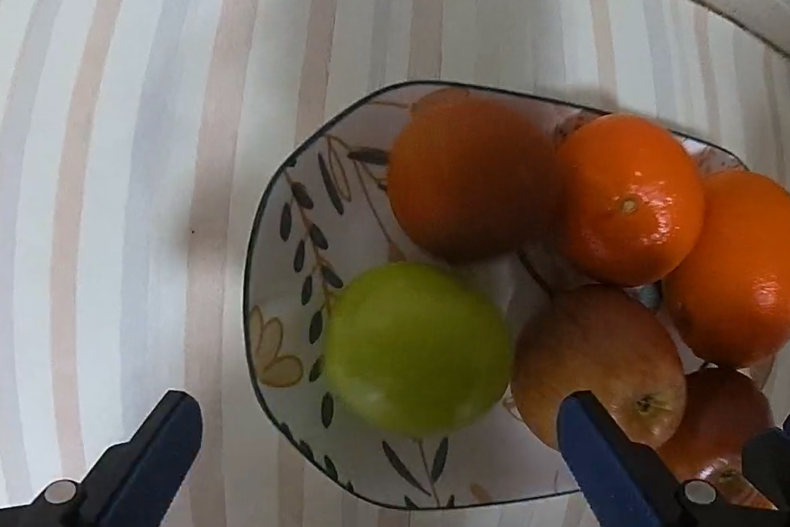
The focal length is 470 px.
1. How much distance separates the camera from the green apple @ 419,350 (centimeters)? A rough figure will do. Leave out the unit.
12
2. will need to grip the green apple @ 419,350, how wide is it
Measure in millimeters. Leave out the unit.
55
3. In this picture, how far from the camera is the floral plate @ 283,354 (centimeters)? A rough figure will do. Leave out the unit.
15
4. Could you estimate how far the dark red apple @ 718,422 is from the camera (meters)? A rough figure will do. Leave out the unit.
0.13
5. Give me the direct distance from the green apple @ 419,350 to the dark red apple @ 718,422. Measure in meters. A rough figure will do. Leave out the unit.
0.12
